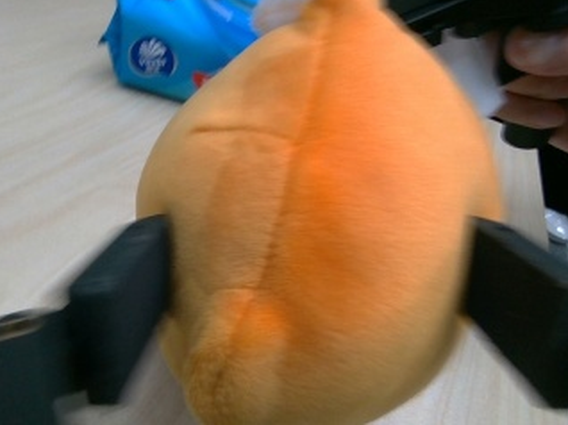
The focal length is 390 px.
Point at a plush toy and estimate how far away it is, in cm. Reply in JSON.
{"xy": [320, 202], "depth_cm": 7.2}
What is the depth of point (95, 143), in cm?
24.2
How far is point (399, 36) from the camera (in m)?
0.083
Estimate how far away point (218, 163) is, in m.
0.080
